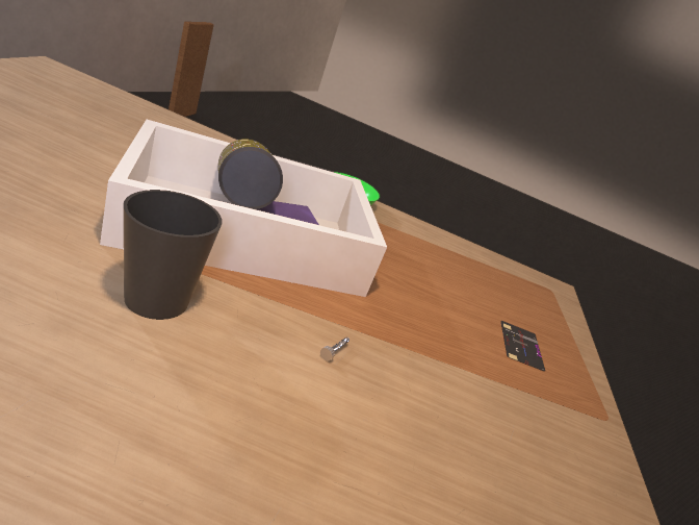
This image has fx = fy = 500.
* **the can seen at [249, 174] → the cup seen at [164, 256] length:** 7.6 inches
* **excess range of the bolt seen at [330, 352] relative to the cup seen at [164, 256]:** 2.6 inches
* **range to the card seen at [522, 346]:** 26.0 inches
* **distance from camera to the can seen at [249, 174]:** 23.6 inches
